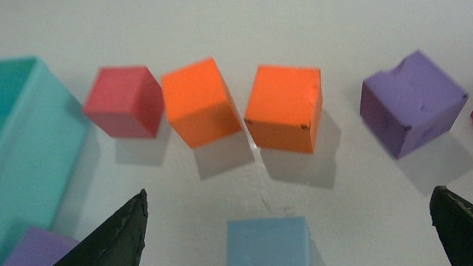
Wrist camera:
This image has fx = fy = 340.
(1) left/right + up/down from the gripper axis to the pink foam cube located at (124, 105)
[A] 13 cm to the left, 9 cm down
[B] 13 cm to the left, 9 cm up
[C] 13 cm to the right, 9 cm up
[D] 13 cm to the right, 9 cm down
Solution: A
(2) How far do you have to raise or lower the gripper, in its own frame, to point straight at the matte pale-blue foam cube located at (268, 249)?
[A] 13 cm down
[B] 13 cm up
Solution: A
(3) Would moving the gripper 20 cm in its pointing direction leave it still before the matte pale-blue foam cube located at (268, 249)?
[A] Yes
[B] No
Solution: B
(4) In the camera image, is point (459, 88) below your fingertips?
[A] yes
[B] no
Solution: B
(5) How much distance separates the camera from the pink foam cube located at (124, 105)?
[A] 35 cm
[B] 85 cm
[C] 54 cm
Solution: A
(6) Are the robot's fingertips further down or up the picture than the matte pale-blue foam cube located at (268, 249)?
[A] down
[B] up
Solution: B
